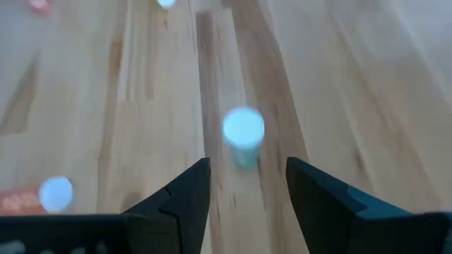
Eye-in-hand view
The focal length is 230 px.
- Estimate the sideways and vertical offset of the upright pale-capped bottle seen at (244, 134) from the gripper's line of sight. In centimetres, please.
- 0.2 centimeters left, 0.2 centimeters up.
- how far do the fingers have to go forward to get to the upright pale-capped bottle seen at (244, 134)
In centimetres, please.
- Around 3.6 centimeters.
